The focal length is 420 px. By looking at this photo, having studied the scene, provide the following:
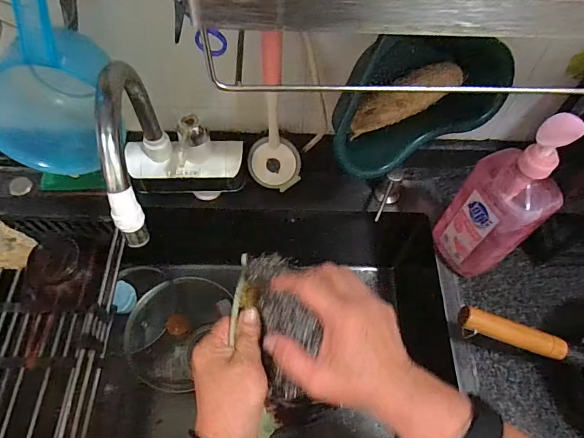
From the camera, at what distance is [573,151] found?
1.806 ft

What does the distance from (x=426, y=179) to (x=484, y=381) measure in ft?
1.077

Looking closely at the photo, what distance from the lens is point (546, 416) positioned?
1.636 ft

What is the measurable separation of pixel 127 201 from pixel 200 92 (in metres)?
0.261

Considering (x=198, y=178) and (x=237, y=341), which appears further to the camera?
(x=198, y=178)

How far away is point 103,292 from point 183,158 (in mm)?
269

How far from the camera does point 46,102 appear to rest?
18.36 inches

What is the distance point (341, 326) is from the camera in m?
0.295

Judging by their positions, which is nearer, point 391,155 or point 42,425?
point 391,155

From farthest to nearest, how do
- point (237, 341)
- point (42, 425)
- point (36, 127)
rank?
point (42, 425)
point (36, 127)
point (237, 341)

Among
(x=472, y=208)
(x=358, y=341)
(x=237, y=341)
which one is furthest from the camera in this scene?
(x=472, y=208)

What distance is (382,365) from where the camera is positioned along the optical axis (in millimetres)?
292

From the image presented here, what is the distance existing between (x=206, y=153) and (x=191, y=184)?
0.181 feet

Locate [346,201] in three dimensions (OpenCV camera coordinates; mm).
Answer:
(93, -30, 708)

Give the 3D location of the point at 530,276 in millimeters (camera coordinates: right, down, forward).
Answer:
(346, 84, 596)

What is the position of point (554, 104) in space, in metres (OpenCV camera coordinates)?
(0.363, -0.157, 0.578)

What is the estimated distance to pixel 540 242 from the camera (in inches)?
23.56

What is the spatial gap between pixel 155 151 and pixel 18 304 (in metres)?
0.341

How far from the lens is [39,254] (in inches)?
26.37

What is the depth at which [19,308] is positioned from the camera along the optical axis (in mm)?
652

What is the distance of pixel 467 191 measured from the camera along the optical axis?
51.5cm

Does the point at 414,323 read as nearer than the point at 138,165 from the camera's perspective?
No

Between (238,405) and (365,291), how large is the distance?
131 mm
